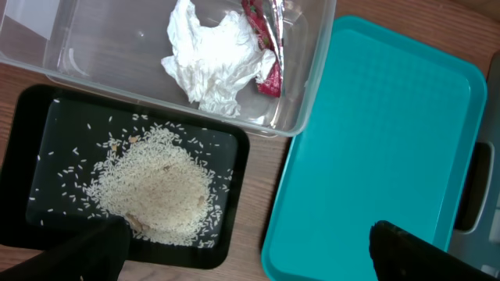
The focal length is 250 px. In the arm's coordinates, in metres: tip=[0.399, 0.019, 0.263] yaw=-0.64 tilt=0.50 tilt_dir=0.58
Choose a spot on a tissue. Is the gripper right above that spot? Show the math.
Tissue: pixel (219, 59)
Where the gripper would land: (214, 166)
Error right in the image ≈ 0.003 m
Error up in the image ≈ 0.140 m
Image right, in the arm's axes = (cos(yaw), sin(yaw)) = (cos(-0.64), sin(-0.64)) = (0.802, -0.597)
Image up, in the arm's axes = (-sin(yaw), cos(yaw)) = (0.597, 0.802)
Move = error right · image right + error up · image up = 0.003 · (0.802, -0.597) + 0.140 · (0.597, 0.802) = (0.086, 0.110) m
Target = tip + move = (0.399, 0.019) + (0.086, 0.110) = (0.485, 0.129) m
Distance to move = √(0.086² + 0.110²) = 0.140 m
Lined up (within 0.02 m)? 0.140 ≥ 0.02, so no
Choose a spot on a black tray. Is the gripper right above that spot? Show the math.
Black tray: pixel (30, 176)
Where the gripper would land: (214, 166)
Error right in the image ≈ -0.230 m
Error up in the image ≈ -0.013 m
Image right, in the arm's axes = (cos(yaw), sin(yaw)) = (cos(-0.64), sin(-0.64)) = (0.802, -0.597)
Image up, in the arm's axes = (-sin(yaw), cos(yaw)) = (0.597, 0.802)
Move = error right · image right + error up · image up = -0.230 · (0.802, -0.597) + (-0.013) · (0.597, 0.802) = (-0.192, 0.127) m
Target = tip + move = (0.399, 0.019) + (-0.192, 0.127) = (0.207, 0.146) m
Distance to move = √((-0.192)² + 0.127²) = 0.230 m
Lined up (within 0.02 m)? 0.230 ≥ 0.02, so no
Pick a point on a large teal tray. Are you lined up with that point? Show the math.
Large teal tray: pixel (380, 151)
Where the gripper would land: (214, 166)
Error right in the image ≈ 0.263 m
Error up in the image ≈ 0.024 m
Image right, in the arm's axes = (cos(yaw), sin(yaw)) = (cos(-0.64), sin(-0.64)) = (0.802, -0.597)
Image up, in the arm's axes = (-sin(yaw), cos(yaw)) = (0.597, 0.802)
Move = error right · image right + error up · image up = 0.263 · (0.802, -0.597) + 0.024 · (0.597, 0.802) = (0.225, -0.138) m
Target = tip + move = (0.399, 0.019) + (0.225, -0.138) = (0.624, -0.119) m
Distance to move = √(0.225² + (-0.138)²) = 0.264 m
Lined up (within 0.02 m)? 0.264 ≥ 0.02, so no
